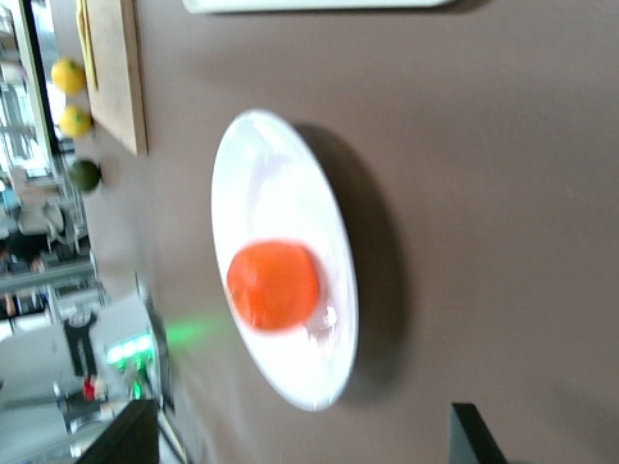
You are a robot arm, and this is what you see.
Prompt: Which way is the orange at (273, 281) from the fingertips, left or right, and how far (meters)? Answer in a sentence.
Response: The side-to-side move that centers the gripper on the orange at (273, 281) is 0.036 meters to the left.

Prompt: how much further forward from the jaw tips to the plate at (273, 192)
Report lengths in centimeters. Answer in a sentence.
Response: Ignoring sideways offset, the plate at (273, 192) is ahead of the fingertips along the approach axis by 25.4 centimeters.

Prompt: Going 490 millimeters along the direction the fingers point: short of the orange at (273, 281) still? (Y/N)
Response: N.

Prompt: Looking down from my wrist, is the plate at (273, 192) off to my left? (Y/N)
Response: Y.

